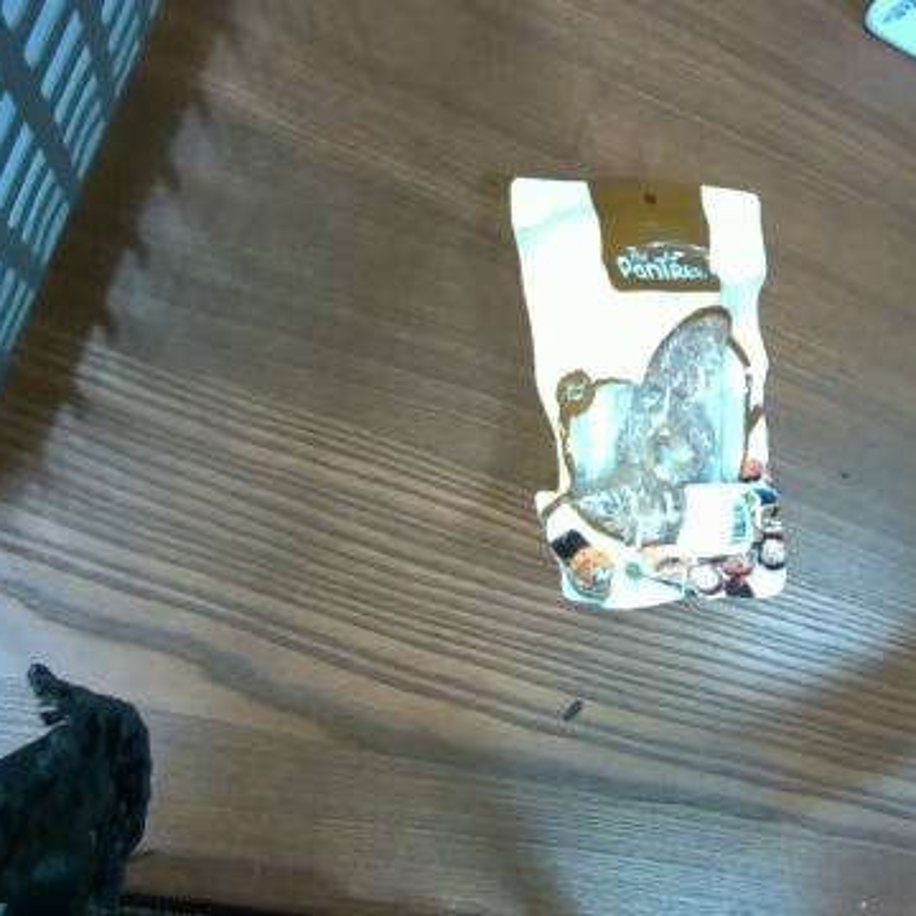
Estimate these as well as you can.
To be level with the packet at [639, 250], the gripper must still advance 14.2 inches.
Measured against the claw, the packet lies right.
